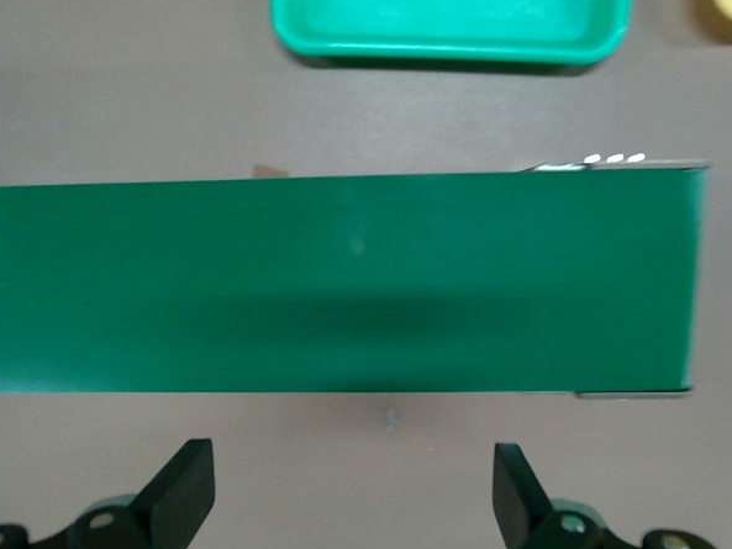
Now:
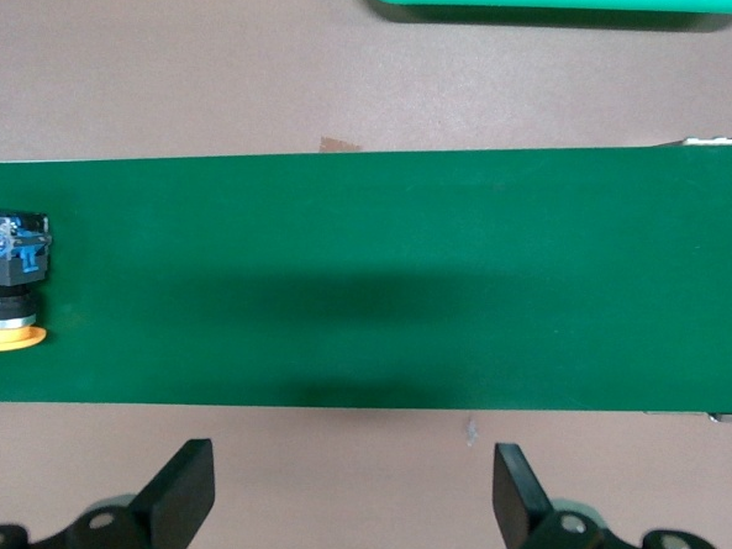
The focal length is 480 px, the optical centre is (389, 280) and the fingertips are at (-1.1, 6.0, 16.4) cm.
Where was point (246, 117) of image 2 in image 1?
[189, 147]
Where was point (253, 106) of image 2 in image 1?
[196, 138]
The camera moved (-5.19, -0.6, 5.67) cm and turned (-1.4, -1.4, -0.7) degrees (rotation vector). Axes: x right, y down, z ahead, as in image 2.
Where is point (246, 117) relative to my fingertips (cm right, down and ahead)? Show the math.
Match in image 1: (189, 147)
Lens distortion: small
With the camera's turn undone = (189, 147) rotated by (1.4, 1.4, 0.7) degrees = (203, 133)
Shift in x = 203 - 246 = -43 px
Pixels from centre = 203 - 389 = -186 px
Depth = (focal length · move right - pixels from centre · move ahead) / shift = (480 · (-5.19) - (-186) · 5.67) / (-43) = (-2491.2 - (-1054.62)) / (-43) = -1436.58 / (-43) = 33.4 cm
Right of the camera ≈ -10.1 cm
Down from the camera ≈ -11.5 cm
From the fingertips = (right, down, depth) - fingertips = (-10.1, -11.5, 33.4) - (-1.1, 6.0, 16.4) = (-9.0, -17.5, 17.0) cm
If I closed now, would that point be between the fingertips? no
